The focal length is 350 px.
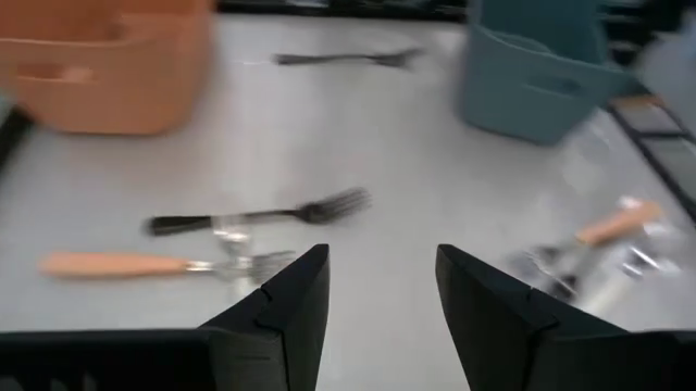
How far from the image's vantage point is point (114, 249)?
1.027 ft

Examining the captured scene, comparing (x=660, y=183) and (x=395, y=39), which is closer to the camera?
(x=660, y=183)

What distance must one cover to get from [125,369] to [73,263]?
328 millimetres

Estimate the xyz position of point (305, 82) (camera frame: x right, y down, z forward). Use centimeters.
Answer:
(-6.4, -16.3, 48.8)

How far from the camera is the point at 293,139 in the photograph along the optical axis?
0.421 meters

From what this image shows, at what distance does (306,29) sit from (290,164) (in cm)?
30.1

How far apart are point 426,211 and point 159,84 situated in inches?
12.05

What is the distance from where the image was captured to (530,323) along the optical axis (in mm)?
61

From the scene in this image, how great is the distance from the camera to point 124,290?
0.293 meters

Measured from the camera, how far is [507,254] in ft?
1.201

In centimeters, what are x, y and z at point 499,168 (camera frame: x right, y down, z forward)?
(18.4, -3.8, 43.5)

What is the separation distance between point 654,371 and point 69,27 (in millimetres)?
589

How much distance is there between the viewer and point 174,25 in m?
0.498

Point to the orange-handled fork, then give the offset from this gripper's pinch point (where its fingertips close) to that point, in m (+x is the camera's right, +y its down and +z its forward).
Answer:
[164, 264], offset (-0.171, 0.037, 0.192)

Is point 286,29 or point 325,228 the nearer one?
point 325,228

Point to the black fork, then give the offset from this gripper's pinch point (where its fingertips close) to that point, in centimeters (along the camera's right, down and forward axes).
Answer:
(262, 215), offset (-9.8, -0.3, 24.2)

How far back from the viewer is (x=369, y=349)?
292 mm

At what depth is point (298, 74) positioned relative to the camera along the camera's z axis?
49.8cm

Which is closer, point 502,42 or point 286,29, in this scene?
point 502,42
